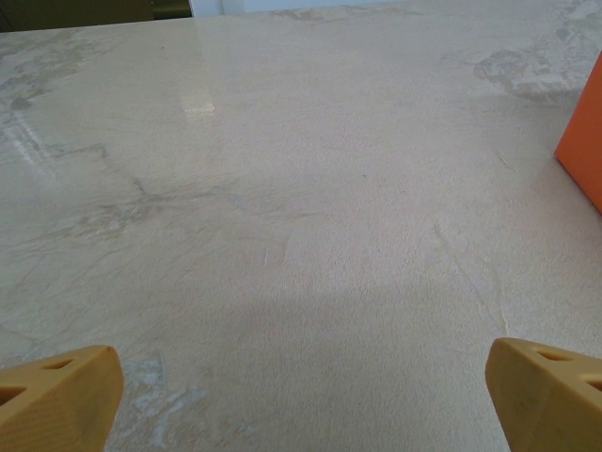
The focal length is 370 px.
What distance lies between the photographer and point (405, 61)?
0.996 ft

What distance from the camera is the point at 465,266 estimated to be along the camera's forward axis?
18.2 centimetres

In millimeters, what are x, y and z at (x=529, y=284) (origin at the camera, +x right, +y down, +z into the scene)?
(112, 29, 175)

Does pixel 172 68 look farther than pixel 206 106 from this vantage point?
Yes

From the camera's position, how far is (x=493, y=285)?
0.175 metres

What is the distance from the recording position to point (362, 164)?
0.230 meters

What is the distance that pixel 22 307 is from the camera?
17.7 centimetres

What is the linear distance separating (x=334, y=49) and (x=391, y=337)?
0.845ft

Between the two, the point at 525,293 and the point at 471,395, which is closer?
the point at 471,395

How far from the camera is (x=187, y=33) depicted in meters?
0.351

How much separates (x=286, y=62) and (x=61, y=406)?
295 millimetres

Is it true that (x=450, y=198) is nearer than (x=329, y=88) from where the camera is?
Yes

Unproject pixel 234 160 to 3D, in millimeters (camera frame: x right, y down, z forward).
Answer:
(-40, -41, 236)

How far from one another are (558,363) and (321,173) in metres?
0.167

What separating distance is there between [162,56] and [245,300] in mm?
258

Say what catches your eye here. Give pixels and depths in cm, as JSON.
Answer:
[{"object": "paper", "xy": [583, 141], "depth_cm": 20.3}]

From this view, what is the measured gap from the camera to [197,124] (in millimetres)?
261

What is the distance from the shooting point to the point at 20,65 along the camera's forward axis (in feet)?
1.064
